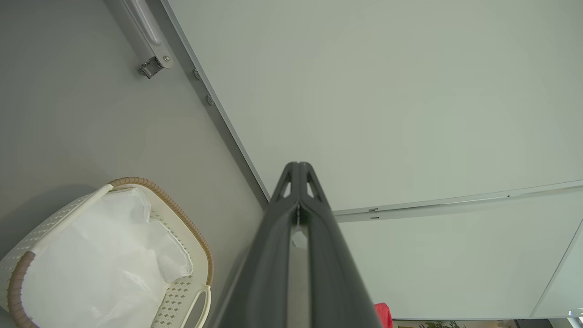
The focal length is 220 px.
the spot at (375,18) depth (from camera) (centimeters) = 52.2
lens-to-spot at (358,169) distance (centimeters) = 78.2
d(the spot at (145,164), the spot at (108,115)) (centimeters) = 13.5
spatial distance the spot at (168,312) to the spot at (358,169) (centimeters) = 65.5
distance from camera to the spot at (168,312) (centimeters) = 42.5
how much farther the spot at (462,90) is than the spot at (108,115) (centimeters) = 10.4
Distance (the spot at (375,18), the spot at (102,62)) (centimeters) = 63.8
